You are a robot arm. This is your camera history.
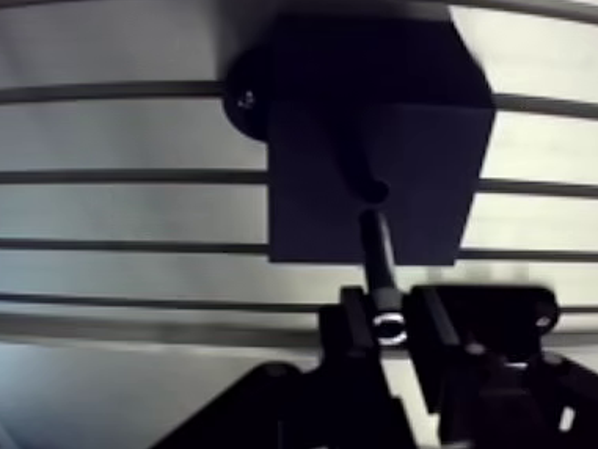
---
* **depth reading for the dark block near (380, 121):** 19.0 cm
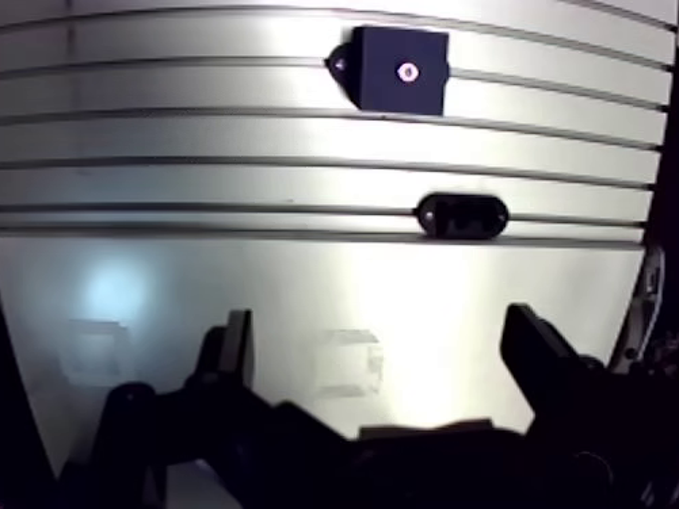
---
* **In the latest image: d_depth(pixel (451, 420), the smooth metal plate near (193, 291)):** 11.5 cm
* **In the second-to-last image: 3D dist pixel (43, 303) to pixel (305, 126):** 25.4 cm
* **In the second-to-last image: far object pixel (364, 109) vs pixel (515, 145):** pixel (515, 145)
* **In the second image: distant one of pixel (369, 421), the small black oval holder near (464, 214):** pixel (369, 421)
